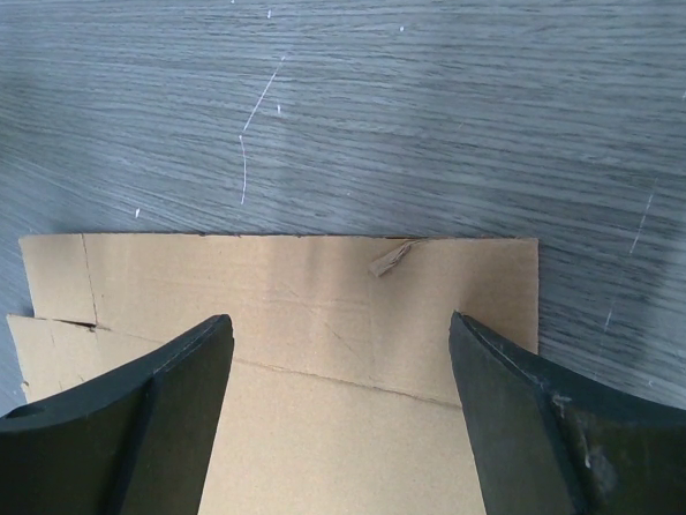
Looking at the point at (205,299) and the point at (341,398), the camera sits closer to the point at (341,398).
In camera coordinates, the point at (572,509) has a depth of 6.9cm.
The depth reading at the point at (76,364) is 31.0cm.
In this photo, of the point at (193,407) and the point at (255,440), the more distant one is the point at (255,440).
